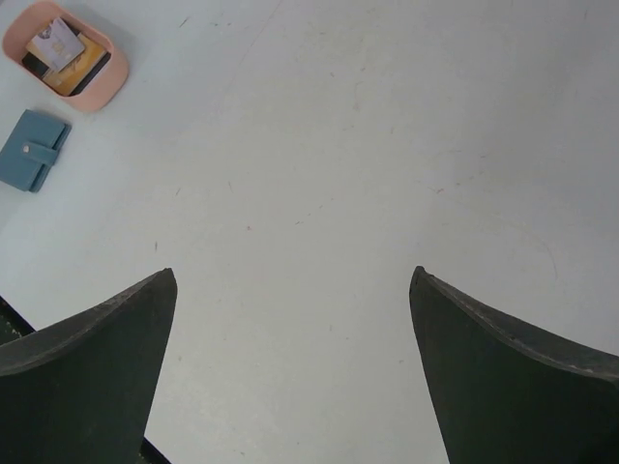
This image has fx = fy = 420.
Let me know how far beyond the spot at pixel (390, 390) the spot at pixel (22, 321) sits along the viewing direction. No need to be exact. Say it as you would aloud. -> nine centimetres
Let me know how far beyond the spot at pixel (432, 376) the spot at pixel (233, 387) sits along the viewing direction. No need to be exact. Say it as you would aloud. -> thirty-one centimetres
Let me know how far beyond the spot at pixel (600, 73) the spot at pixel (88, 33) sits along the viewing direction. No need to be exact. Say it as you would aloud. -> twelve centimetres
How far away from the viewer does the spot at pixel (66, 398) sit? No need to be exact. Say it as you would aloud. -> eight centimetres
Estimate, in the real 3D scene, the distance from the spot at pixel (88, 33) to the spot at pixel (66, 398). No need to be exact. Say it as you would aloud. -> sixty-four centimetres
